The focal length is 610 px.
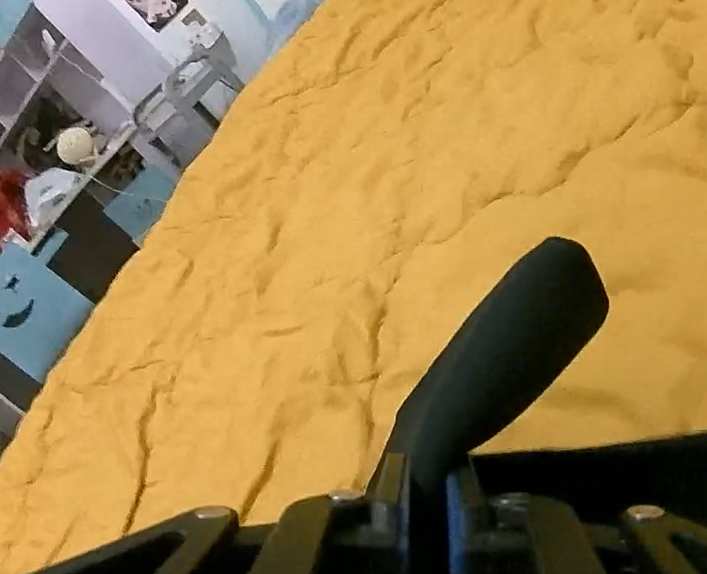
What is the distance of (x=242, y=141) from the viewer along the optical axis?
1.192 metres

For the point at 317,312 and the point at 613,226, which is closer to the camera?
the point at 613,226

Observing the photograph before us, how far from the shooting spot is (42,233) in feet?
7.160

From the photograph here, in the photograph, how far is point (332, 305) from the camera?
594 mm

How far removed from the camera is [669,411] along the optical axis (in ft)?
0.898

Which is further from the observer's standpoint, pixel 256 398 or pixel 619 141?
pixel 256 398

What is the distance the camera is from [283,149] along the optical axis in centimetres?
111.8

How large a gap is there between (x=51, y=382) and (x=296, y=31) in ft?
3.144

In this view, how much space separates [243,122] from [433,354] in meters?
0.944

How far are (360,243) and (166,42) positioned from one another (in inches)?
72.23

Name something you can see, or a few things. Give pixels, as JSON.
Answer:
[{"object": "black pants", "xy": [502, 362]}]

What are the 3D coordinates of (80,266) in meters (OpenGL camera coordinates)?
(-1.089, 0.091, -2.276)

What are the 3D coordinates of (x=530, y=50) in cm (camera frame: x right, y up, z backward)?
(21.7, 30.4, -71.8)

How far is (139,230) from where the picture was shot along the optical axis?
7.393 feet

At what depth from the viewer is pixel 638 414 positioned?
0.286m

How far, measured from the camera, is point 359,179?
79.3 cm

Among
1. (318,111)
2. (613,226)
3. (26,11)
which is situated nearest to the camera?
(613,226)

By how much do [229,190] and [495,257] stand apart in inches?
28.64
